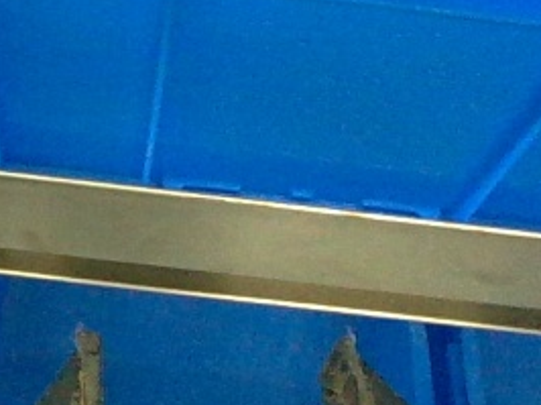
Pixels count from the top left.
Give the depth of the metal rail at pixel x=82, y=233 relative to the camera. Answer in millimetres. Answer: The metal rail at pixel x=82, y=233 sits about 358 mm away.
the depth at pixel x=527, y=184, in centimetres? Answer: 34.0 cm.
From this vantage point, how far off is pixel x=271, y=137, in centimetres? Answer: 31.4 cm.
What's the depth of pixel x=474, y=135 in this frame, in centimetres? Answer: 31.3 cm or so.
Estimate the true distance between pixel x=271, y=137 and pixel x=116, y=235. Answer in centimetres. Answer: About 9.1 cm.
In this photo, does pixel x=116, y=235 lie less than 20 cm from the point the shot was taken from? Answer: Nope
